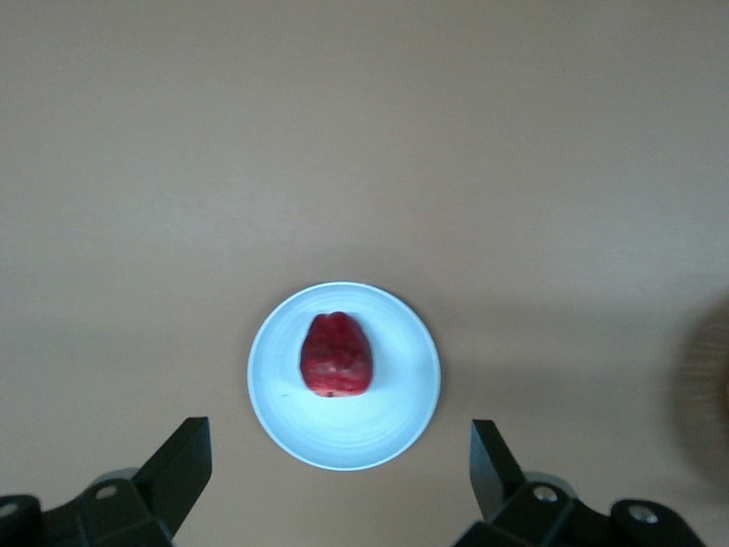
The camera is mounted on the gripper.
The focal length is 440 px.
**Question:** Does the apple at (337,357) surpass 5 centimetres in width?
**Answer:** yep

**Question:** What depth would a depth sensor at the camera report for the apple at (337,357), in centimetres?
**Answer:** 41.1

